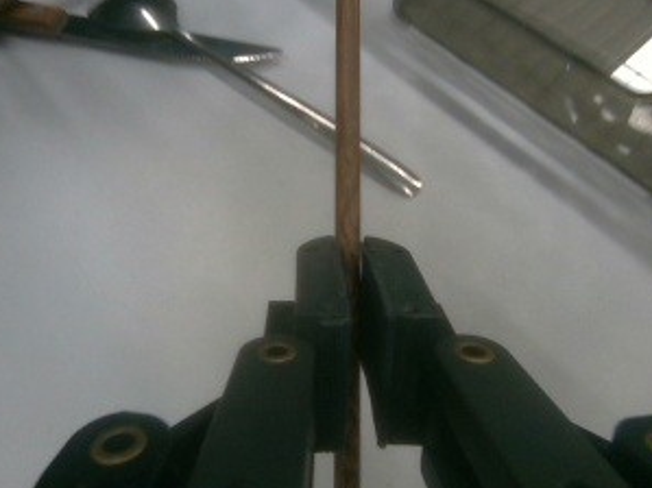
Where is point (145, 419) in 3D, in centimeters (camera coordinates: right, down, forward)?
(-2.3, 2.2, 5.8)

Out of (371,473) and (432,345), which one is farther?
(371,473)

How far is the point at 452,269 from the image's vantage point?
0.547ft

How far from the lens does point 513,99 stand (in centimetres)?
19.9

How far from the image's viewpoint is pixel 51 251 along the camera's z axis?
0.558 feet

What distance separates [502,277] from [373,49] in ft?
0.381

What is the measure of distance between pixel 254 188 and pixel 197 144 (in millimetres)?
32

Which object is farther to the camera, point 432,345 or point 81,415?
point 81,415

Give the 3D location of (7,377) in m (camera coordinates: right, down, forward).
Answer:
(-0.105, 0.044, 0.151)

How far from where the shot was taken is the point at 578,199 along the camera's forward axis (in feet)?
0.585

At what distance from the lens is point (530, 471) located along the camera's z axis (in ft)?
0.157

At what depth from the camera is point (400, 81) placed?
20.4 centimetres

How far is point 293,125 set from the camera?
0.194 metres

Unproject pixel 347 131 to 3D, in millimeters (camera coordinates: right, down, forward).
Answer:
(4, -23, 97)

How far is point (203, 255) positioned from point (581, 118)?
14.8 centimetres

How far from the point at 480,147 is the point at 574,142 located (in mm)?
36

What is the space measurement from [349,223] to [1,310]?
13.8 cm

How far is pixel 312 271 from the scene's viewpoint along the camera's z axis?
3.42 inches

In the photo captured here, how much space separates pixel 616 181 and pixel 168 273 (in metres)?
0.169

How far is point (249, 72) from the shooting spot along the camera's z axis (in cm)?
20.4

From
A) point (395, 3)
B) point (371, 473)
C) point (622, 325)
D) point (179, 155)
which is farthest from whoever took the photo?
point (395, 3)

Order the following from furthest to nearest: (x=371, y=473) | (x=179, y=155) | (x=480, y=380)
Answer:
(x=179, y=155) > (x=371, y=473) > (x=480, y=380)

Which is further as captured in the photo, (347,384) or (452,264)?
(452,264)
